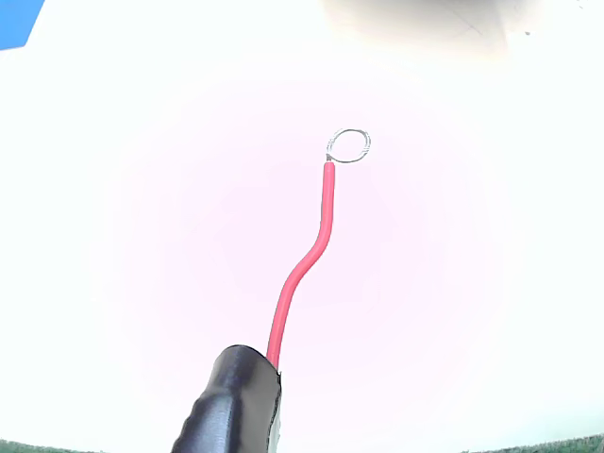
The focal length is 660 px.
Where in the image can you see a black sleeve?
(230, 401)

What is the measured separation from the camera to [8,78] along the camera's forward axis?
299 mm

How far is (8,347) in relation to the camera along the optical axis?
23.8cm

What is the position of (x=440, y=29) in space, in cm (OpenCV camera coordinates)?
(5.8, -9.6, 29.6)

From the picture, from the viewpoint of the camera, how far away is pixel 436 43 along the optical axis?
29.2 centimetres

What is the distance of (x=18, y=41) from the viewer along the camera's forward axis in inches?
12.13

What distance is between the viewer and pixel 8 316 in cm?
24.3

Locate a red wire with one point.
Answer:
(302, 269)

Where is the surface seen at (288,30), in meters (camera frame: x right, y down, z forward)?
(-0.015, -0.095, 0.298)

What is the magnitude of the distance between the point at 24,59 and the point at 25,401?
0.183 m

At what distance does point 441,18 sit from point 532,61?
0.050 metres

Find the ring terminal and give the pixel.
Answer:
(348,144)

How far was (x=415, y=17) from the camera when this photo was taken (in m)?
0.300

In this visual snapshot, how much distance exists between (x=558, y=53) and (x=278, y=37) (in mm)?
137

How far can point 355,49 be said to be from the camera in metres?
0.292

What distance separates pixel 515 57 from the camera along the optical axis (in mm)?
288

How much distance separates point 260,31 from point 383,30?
0.192 ft
